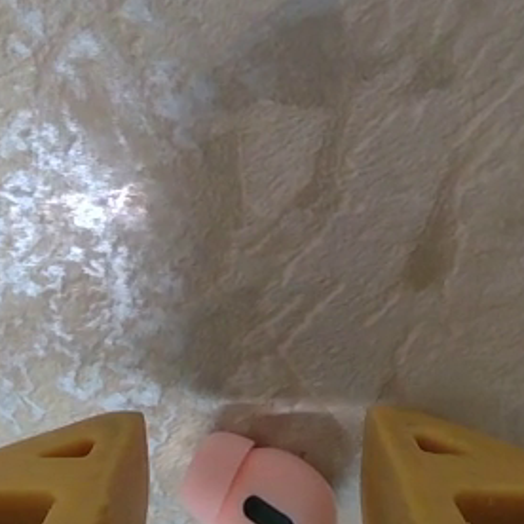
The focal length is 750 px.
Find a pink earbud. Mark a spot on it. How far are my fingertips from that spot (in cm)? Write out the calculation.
Where the fingertips would meet: pixel (257, 443), depth ≈ 9.4 cm
Pink earbud: pixel (266, 502), depth ≈ 9.6 cm
Ahead = object depth - fingertip depth = 9.6 - 9.4 = 0.2 cm
Right of the fingertips ≈ 0.1 cm
Down from the fingertips ≈ 0.8 cm
Total distance = √(ahead² + right² + down²) = √(0.2² + 0.1² + 0.8²) = 0.8 cm
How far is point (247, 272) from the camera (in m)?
0.093
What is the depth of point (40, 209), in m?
0.097
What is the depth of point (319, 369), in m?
0.097
